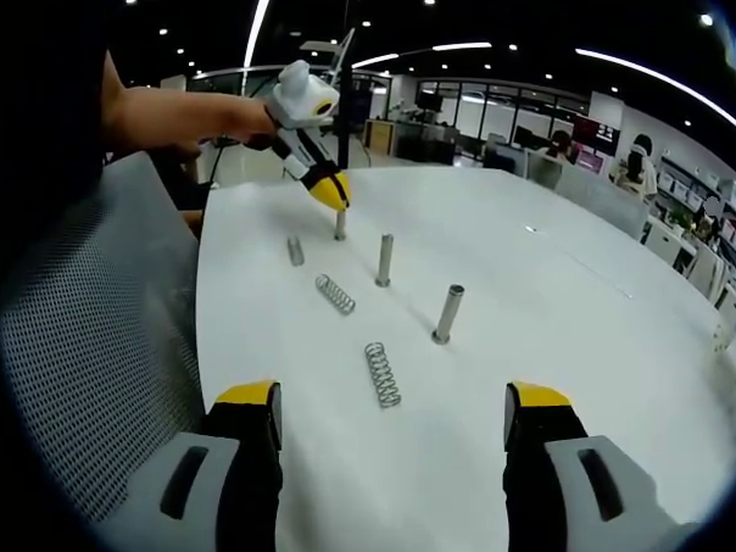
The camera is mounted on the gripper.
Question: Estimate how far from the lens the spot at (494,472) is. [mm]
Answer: 117 millimetres

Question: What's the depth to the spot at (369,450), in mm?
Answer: 137 millimetres

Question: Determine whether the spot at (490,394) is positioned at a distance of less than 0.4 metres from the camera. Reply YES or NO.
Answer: YES

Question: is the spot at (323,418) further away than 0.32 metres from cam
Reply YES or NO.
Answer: NO

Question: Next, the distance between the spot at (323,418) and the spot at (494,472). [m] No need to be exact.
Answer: 0.12 metres

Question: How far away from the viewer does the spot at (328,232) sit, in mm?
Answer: 380 millimetres

